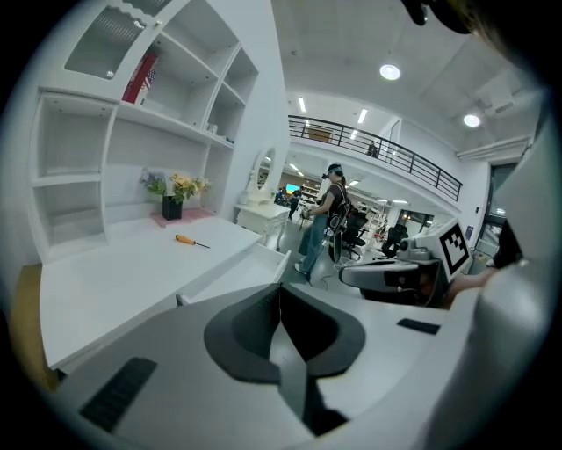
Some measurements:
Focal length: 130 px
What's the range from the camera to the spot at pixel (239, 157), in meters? 1.270 m
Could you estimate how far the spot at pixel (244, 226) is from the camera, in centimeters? 154.5 cm
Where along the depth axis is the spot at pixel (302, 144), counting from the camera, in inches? 155.2 in
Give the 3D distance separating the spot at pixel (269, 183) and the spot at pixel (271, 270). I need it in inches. 66.9 in
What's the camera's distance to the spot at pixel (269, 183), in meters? 2.164 m
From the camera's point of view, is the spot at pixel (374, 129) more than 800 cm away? no
